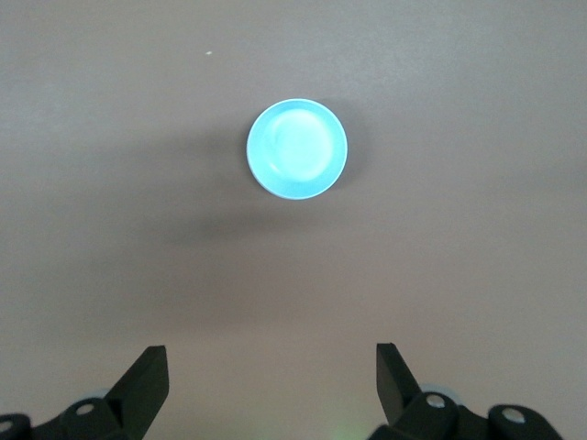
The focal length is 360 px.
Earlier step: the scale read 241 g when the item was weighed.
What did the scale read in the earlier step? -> 241 g
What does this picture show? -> It shows a bright, light blue round dish on a plain surface, with two black gripper fingers at the bottom edge.
Any idea how wide the blue bowl at (298, 148) is (meters)? Round it. Just the number. -> 0.12
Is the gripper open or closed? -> The gripper is open, with a wide gap between its two black fingers.
So how far away from us is the blue bowl at (298, 148) in this picture (meters)? Round it. Just the number. -> 0.46
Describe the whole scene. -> A round, light blue dish sits on a plain greyish-beige surface, with soft shadows around it. Two black gripper fingers reach in from the bottom left and bottom right corners, and nothing is held between them.
